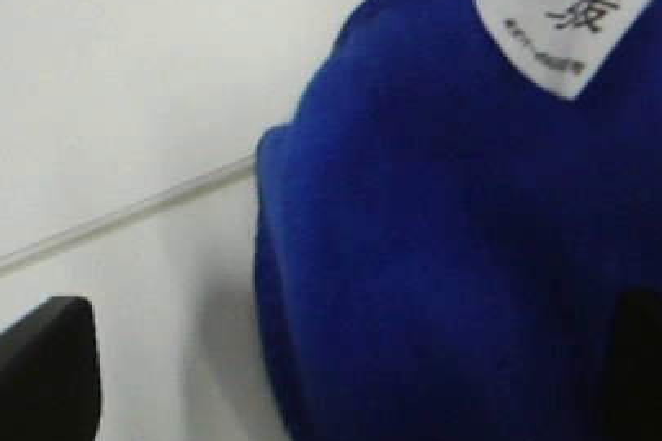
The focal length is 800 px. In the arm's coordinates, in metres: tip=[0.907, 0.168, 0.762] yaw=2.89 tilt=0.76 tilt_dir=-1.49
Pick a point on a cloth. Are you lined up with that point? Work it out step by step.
Cloth: pixel (517, 306)
Going straight down, the gripper lands at: (370, 358)
Gap right in the image ≈ 0.024 m
Gap up in the image ≈ 0.008 m
Image right, in the arm's axes = (cos(yaw), sin(yaw)) = (cos(2.89), sin(2.89)) = (-0.969, 0.249)
Image up, in the arm's axes = (-sin(yaw), cos(yaw)) = (-0.249, -0.969)
Move = gap right · image right + gap up · image up = 0.024 · (-0.969, 0.249) + 0.008 · (-0.249, -0.969) = (-0.025, -0.002) m
New position = tip + move = (0.907, 0.168) + (-0.025, -0.002) = (0.882, 0.166) m
Distance to move = √((-0.025)² + (-0.002)²) = 0.025 m
Lined up (within 0.02 m)? 0.025 ≥ 0.02, so no
